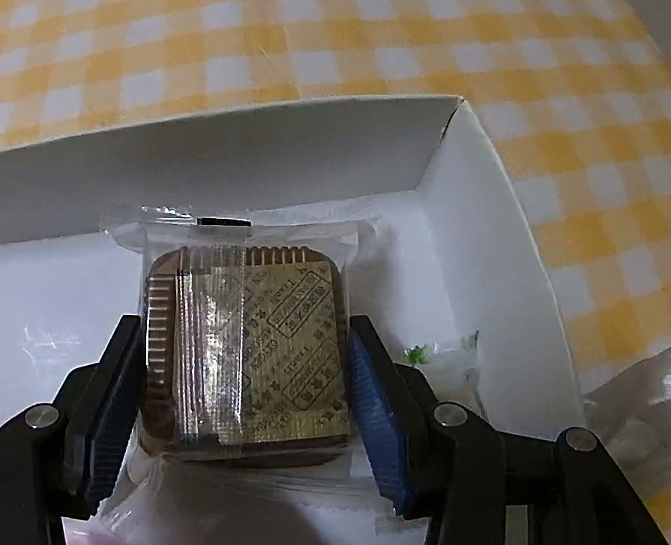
The 3D distance between the white shallow box at pixel [118, 158] and the gold sachet at pixel [249, 353] comes to 0.074 m.
The camera sees the gold sachet at pixel [249, 353] at a depth of 0.110 m.
Comparing the spot at pixel [155, 444] with the white shallow box at pixel [118, 158], the nearer to the camera is the spot at pixel [155, 444].
Of the pair the spot at pixel [273, 535] and the spot at pixel [601, 375], the one farther out is the spot at pixel [601, 375].
The z-distance from the camera to the spot at pixel [220, 63] is 0.188 m.
From where the picture was taken, the spot at pixel [406, 81] is about 0.194 m away.
